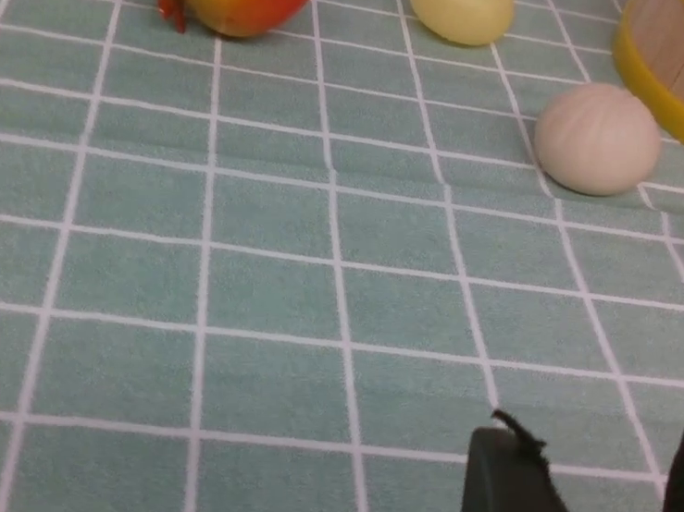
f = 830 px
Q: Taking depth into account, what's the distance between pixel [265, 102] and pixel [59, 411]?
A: 18.5cm
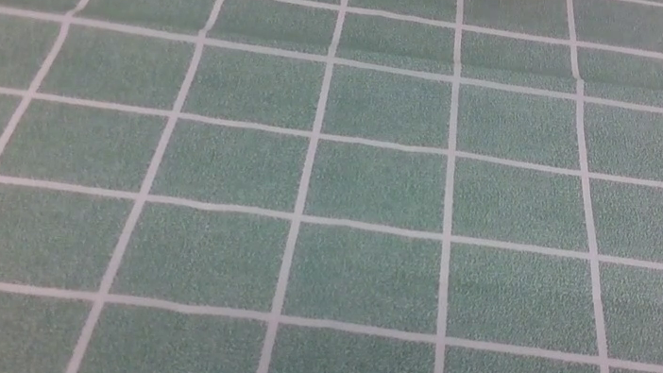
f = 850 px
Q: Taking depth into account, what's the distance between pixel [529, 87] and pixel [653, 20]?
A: 8.7cm
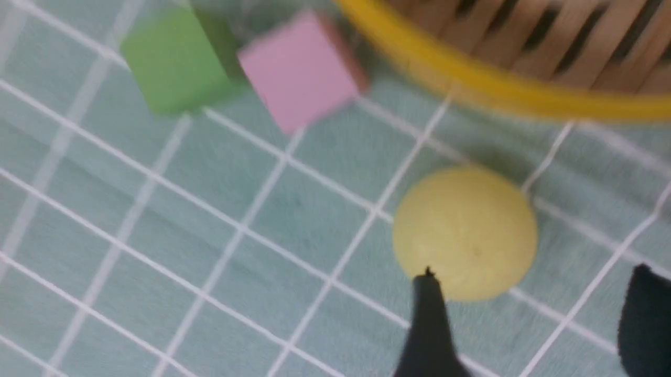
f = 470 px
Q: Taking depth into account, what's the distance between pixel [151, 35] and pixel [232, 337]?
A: 14.1cm
